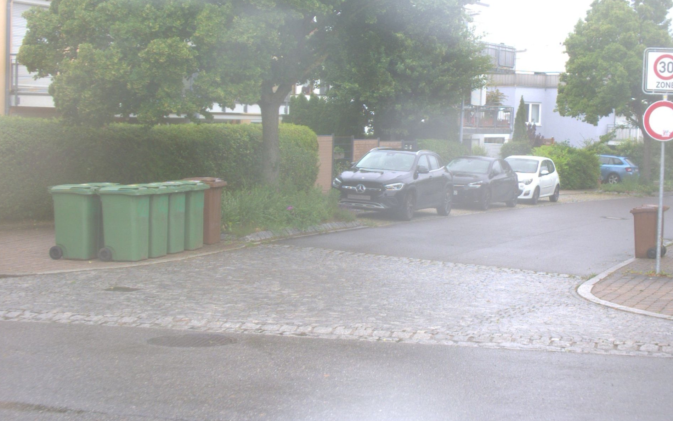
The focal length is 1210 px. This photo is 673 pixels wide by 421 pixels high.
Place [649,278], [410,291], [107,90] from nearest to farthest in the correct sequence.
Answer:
[410,291], [649,278], [107,90]

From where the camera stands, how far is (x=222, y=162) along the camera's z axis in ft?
86.0

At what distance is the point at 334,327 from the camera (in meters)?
11.4

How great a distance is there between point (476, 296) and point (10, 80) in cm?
1765

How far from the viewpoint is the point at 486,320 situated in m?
12.6

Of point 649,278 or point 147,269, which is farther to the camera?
point 649,278

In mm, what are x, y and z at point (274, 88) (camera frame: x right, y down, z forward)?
(-1140, -2228, 22290)

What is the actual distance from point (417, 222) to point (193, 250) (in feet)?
30.9

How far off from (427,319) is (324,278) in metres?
4.01

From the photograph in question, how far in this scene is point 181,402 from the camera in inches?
326

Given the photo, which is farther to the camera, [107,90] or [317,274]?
[107,90]

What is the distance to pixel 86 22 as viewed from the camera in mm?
20119

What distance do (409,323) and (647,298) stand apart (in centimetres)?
476

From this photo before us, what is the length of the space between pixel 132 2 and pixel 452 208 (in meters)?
12.8

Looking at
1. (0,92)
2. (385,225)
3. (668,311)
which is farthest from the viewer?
(0,92)

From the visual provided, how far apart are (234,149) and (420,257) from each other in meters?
8.20

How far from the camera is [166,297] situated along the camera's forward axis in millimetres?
13709

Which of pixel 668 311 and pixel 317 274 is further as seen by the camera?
pixel 317 274

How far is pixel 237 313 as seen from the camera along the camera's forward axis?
1255cm

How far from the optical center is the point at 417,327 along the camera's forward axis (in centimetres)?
1158

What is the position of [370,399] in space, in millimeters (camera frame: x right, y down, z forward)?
(229, 1265, 8175)

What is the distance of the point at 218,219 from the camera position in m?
19.6

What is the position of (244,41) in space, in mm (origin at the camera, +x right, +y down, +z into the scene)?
(-1452, -2639, 19078)
